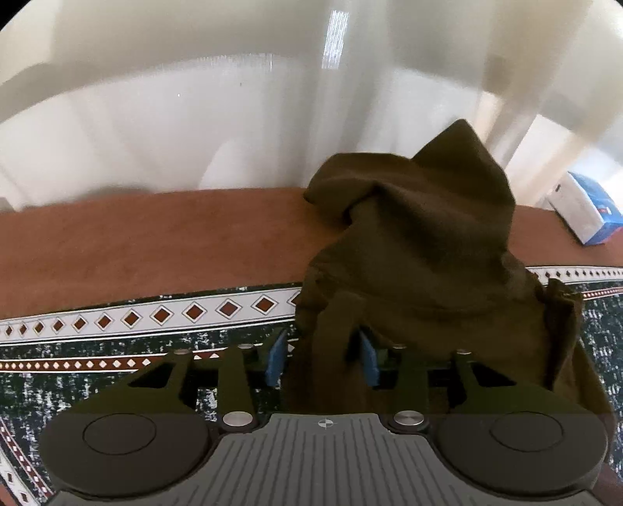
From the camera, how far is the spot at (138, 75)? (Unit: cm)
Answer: 13.1 centimeters.
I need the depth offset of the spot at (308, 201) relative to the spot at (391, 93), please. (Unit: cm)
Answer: 5.5 centimeters.
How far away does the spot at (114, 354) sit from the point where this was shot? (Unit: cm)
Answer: 14.6 centimeters.
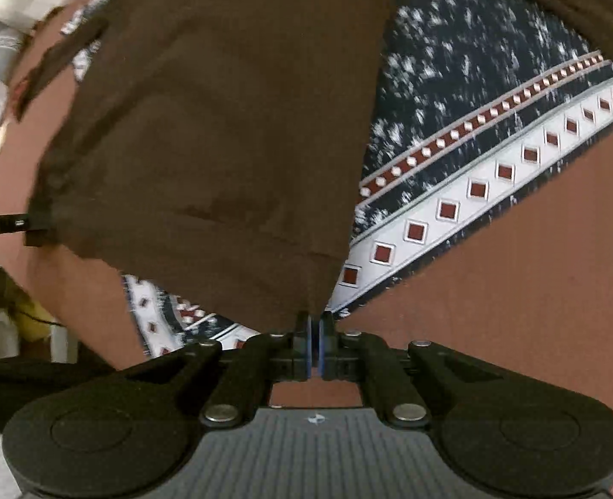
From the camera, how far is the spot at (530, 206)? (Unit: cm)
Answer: 15.6 centimeters.
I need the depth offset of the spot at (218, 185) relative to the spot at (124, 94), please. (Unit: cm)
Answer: -3.9 centimeters.
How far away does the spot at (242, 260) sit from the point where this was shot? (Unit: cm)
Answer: 19.1 centimeters.
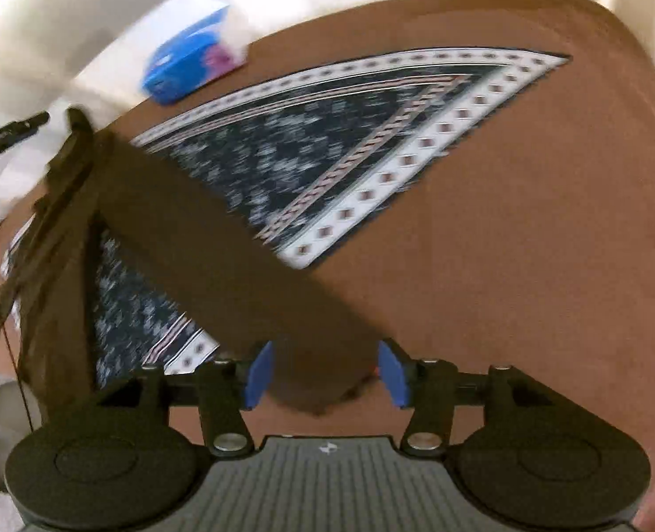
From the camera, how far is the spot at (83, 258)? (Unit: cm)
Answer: 34.7 centimeters.
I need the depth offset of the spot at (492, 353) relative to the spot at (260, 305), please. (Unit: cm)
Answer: -6.8 centimeters.
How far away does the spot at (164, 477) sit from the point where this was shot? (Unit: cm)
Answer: 4.4 centimeters.
